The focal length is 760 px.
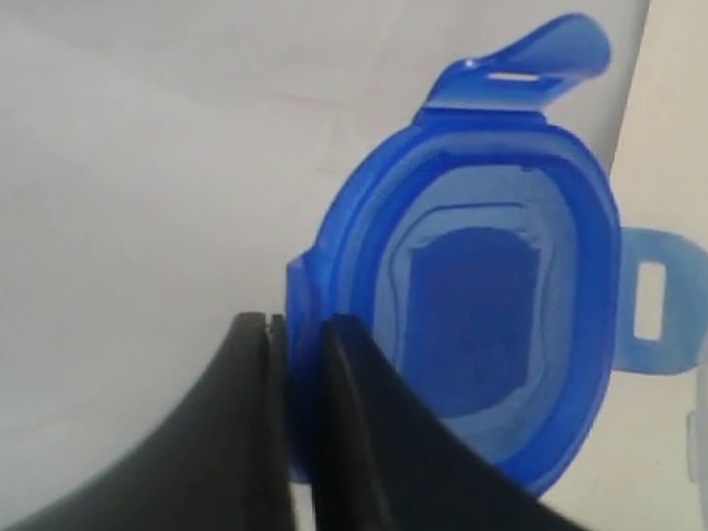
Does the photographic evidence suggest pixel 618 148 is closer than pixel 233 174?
No

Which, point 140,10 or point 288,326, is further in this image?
point 140,10

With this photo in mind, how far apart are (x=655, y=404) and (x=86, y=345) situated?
0.30m

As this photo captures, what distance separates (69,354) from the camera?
15.81 inches

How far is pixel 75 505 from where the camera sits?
6.3 centimetres

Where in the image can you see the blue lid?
[483,301]

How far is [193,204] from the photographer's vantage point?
1.397 feet

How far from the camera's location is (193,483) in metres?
0.07

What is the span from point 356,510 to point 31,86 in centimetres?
38.9

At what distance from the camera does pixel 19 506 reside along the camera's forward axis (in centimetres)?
39.2

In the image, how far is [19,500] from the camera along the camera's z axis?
0.39 meters

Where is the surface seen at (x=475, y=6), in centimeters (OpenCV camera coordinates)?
(7.9, -16.7, 48.8)

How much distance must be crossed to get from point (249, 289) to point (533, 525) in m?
0.38

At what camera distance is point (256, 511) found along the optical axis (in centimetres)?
6.4

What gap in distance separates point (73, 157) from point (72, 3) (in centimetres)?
8.5

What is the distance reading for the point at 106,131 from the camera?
1.346ft

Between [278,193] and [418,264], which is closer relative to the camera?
[418,264]

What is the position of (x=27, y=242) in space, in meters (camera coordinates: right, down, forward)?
(-0.172, -0.012, 0.395)
